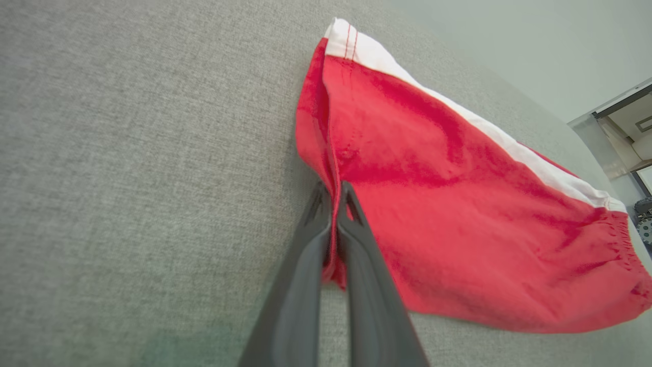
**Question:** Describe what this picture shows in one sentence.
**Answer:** A gripper with two dark fingers is pinching the edge of a red piece of cloth with a white band, which lies on a grey surface.

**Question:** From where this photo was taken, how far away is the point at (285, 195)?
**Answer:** 12.2 centimetres

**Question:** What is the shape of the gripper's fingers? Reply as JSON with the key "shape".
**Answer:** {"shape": "long and tapered, narrowing toward the tips"}

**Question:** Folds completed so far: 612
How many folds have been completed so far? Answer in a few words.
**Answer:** 612 folds

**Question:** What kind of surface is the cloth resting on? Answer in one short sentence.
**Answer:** It rests on a plain grey surface that looks like woven fabric.

